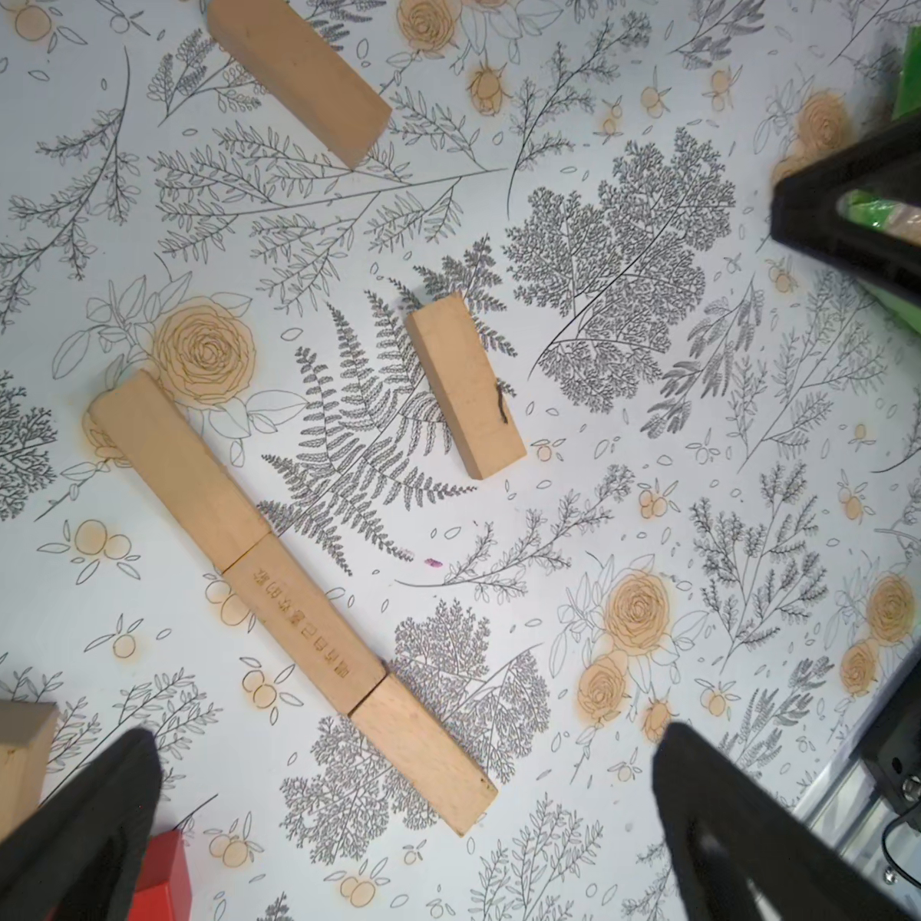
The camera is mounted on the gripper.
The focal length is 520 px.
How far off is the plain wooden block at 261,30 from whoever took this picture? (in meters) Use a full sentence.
The camera is separated from the plain wooden block at 261,30 by 0.20 meters.
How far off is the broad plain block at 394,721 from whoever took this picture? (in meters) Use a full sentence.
The camera is separated from the broad plain block at 394,721 by 0.22 meters.
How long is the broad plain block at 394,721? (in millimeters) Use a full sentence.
At its longest, the broad plain block at 394,721 measures roughly 74 millimeters.
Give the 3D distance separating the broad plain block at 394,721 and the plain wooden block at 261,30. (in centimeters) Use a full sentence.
The broad plain block at 394,721 and the plain wooden block at 261,30 sit about 27 centimeters from each other.
